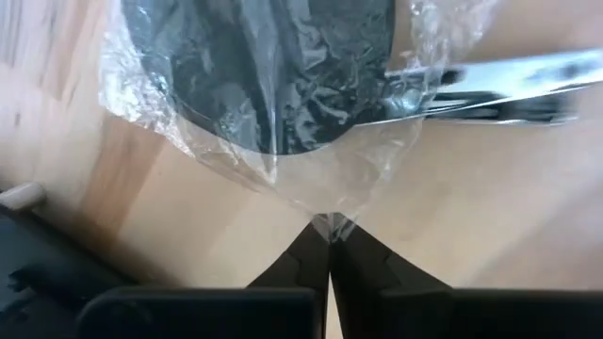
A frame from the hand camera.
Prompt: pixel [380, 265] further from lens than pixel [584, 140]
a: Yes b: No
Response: b

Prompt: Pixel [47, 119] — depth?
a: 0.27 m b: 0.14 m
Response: b

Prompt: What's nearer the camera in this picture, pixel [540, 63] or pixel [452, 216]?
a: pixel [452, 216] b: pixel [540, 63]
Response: b

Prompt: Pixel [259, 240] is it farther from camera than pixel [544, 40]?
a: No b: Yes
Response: b

